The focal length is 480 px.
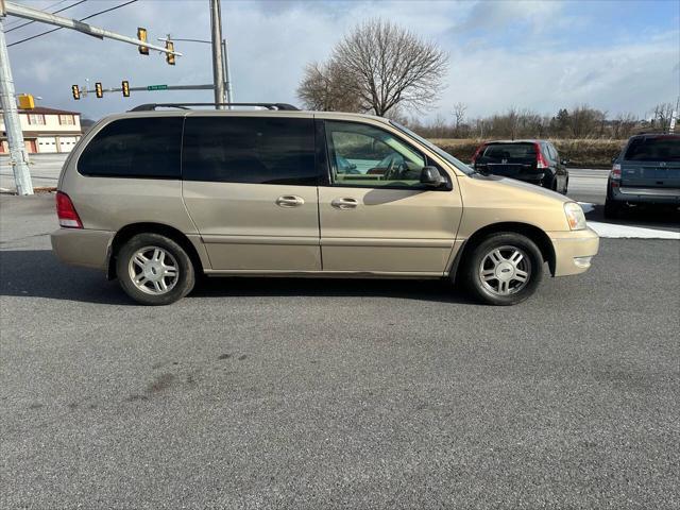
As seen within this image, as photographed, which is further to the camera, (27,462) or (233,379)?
(233,379)

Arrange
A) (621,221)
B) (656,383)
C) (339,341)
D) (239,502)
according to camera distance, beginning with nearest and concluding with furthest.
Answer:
(239,502)
(656,383)
(339,341)
(621,221)

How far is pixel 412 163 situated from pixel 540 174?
722cm

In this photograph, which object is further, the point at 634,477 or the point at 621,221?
the point at 621,221

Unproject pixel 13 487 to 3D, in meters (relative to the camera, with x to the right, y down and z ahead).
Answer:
(-1.56, 1.11, 2.29)

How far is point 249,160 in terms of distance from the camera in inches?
179

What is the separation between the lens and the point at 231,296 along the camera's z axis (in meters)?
5.01

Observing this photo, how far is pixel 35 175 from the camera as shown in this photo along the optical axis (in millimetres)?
24266

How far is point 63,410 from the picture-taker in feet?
9.64

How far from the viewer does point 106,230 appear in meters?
4.62

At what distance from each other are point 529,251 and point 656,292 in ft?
5.55

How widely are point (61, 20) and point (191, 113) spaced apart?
1536 cm

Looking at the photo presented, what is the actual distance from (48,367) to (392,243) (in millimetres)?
2959

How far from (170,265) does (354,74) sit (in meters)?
39.9

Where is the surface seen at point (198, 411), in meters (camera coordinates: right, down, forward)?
(-0.86, 0.95, 2.92)

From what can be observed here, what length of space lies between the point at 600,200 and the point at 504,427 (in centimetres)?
1258

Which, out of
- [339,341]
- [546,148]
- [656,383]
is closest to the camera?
[656,383]

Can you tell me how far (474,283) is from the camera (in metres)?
4.63

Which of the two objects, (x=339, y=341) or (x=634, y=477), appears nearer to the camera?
(x=634, y=477)

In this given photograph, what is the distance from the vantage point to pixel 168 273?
474 centimetres

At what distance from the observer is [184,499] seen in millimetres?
2211

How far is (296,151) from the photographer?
4.52 m

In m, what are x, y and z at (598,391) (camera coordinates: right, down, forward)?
(1.67, 0.88, 3.11)
